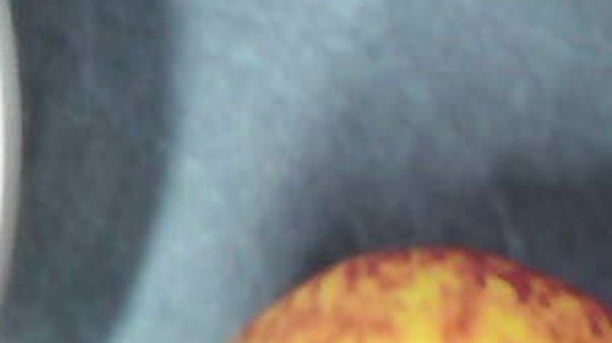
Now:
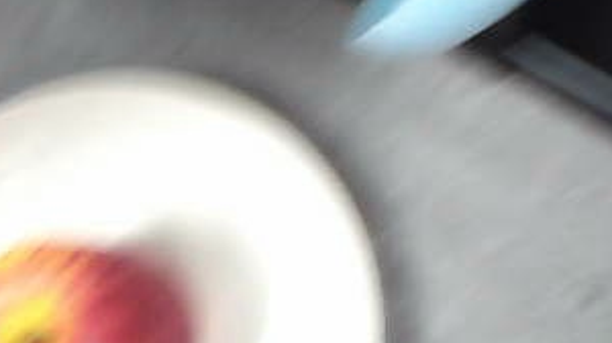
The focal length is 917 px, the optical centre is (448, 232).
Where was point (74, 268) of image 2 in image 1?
out of view
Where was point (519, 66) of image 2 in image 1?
out of view
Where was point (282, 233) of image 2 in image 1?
out of view
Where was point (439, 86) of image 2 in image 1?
out of view
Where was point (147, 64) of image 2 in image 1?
out of view
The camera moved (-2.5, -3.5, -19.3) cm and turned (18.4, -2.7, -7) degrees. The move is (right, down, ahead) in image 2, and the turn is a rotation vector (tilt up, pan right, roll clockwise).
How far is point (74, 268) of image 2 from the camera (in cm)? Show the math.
In image 1: out of view, so can't triangulate
Depth by eye ≈ 28.5 cm
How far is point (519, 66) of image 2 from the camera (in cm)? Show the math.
In image 1: out of view, so can't triangulate
Depth by eye ≈ 35.0 cm
